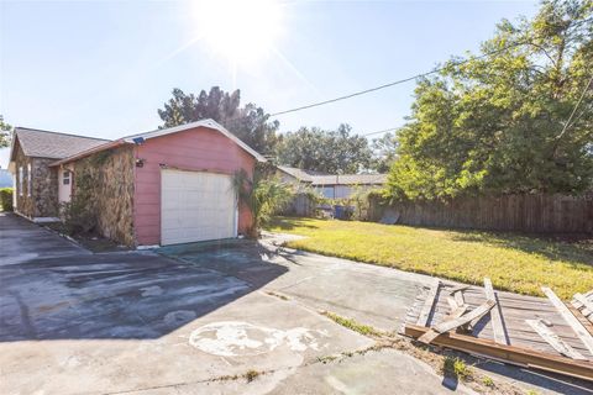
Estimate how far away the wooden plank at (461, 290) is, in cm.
509.0
